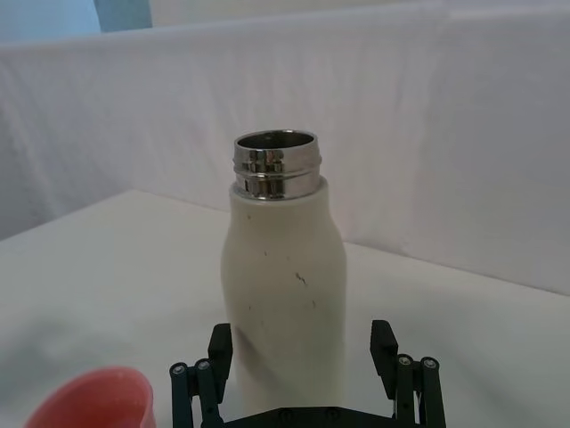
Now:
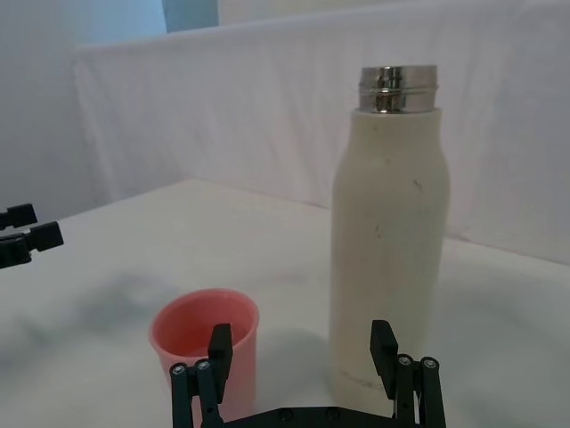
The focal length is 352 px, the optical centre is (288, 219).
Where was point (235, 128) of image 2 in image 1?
[172, 141]
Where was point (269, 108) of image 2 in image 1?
[205, 120]
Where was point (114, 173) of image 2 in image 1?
[51, 184]
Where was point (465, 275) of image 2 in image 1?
[402, 297]
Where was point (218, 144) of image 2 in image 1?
[157, 156]
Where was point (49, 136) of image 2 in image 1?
out of view
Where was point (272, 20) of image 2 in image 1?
[201, 29]
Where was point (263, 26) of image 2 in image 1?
[191, 34]
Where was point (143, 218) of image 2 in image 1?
[75, 243]
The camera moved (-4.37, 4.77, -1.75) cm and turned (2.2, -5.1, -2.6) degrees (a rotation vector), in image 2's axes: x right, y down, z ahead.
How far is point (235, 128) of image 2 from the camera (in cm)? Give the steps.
Same point in image 1: (172, 141)
Lens distortion: small
Corrected for the turn = (172, 141) rotated by (-2.2, 5.1, 2.6) degrees = (210, 152)
Disparity in x = 210 - 235 = -25 px
Pixels from centre = 210 - 288 = -78 px
Depth = (focal length * move right - pixels from centre * move ahead) / disparity = (352 * (-4.37) - (-78) * (-1.75)) / (-25) = (-1538.24 - 136.5) / (-25) = -1674.74 / (-25) = 67.0 cm
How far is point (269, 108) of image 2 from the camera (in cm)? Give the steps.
Same point in image 1: (205, 120)
Lens distortion: small
Corrected for the turn = (205, 120) rotated by (-2.2, 5.1, 2.6) degrees = (242, 133)
Disparity in x = 242 - 269 = -27 px
Pixels from centre = 242 - 288 = -46 px
Depth = (focal length * move right - pixels from centre * move ahead) / disparity = (352 * (-4.37) - (-46) * (-1.75)) / (-27) = (-1538.24 - 80.5) / (-27) = -1618.74 / (-27) = 60.0 cm
